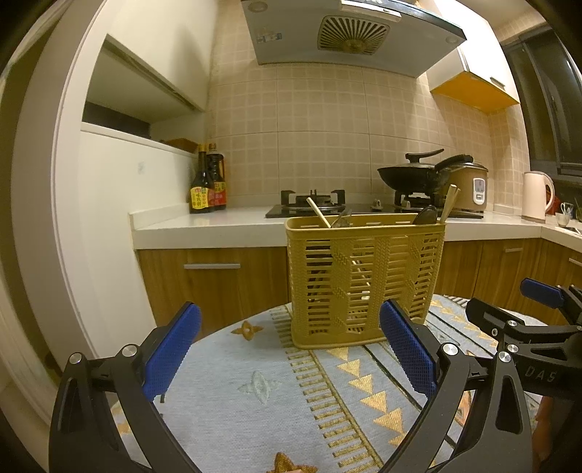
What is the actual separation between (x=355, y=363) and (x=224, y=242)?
1.208ft

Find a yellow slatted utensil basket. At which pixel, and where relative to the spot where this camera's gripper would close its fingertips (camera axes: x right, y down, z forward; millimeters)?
(363,280), offset (78, 6, 96)

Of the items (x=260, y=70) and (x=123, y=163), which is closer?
(x=123, y=163)

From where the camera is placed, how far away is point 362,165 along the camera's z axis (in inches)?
40.12

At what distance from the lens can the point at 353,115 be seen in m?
0.960

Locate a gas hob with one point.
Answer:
[293,210]

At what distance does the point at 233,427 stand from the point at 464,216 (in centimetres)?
79.8

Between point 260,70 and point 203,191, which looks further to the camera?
point 260,70

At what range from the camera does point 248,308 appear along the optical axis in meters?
0.532

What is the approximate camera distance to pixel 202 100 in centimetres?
88.6

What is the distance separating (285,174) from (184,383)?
0.969m

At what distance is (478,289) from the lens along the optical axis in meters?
0.547

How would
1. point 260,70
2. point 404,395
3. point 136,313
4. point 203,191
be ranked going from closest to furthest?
1. point 404,395
2. point 136,313
3. point 203,191
4. point 260,70

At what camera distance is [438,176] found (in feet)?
2.122

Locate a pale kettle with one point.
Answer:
[536,196]

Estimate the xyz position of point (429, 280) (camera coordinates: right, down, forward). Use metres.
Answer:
(0.172, 0.048, 0.237)

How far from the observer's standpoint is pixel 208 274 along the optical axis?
1.678ft

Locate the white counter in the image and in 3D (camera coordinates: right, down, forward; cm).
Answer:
[203,224], at (-20.6, -4.2, 49.9)

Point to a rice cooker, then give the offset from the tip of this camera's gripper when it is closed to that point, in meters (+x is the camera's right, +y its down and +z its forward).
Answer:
(469, 186), offset (0.839, -0.300, 0.653)

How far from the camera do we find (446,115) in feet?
3.053

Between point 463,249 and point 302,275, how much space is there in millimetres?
561

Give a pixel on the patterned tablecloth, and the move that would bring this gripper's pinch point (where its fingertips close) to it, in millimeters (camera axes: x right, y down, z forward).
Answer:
(254, 400), offset (-35, 120, 46)

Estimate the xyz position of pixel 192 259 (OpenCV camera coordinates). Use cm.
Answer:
(-23.6, 4.1, 50.0)
